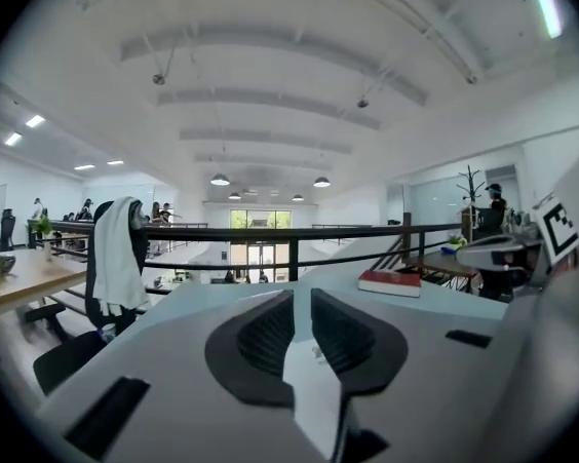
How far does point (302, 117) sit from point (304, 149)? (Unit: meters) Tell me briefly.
About 1.37 meters.
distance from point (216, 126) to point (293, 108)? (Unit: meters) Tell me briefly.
Around 2.18 meters, point to point.
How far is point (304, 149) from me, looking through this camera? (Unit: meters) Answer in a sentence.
The depth is 4.57 meters.
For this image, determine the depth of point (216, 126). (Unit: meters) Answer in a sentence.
It's about 3.44 meters away.
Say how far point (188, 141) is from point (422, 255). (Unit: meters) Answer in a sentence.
The distance is about 5.63 meters.
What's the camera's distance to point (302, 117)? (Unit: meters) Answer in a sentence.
The depth is 3.22 meters.
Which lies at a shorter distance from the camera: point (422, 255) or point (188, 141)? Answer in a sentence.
The closer one is point (422, 255).
